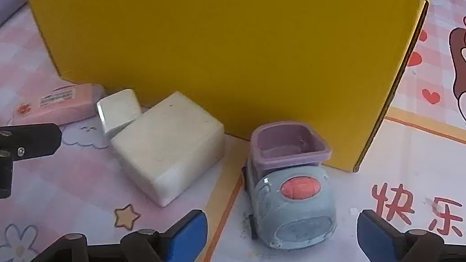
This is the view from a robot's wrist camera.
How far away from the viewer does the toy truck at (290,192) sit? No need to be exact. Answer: 145 mm
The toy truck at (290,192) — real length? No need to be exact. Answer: 64 mm
